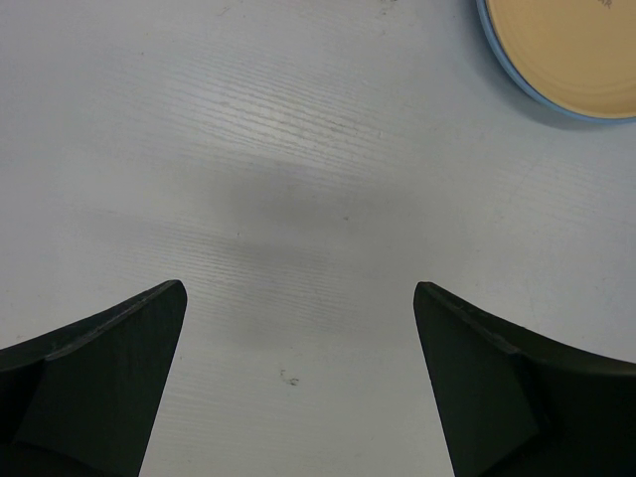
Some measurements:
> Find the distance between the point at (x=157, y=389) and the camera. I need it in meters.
0.124
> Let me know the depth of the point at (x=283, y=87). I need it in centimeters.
24.8
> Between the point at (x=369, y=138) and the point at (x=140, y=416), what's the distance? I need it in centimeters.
21.0
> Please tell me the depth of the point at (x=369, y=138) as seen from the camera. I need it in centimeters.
25.9
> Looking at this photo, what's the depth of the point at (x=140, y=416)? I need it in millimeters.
112
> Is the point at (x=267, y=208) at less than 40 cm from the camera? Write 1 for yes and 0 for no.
1
